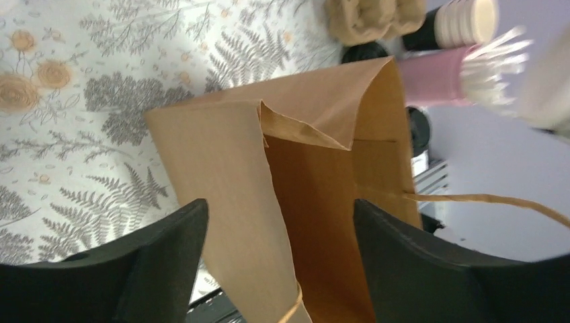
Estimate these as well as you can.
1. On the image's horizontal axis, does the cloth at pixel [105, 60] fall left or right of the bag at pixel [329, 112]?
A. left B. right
A
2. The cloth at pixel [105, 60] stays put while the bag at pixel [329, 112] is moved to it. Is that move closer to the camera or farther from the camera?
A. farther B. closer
A
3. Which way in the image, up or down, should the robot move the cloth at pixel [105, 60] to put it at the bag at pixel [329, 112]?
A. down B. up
A
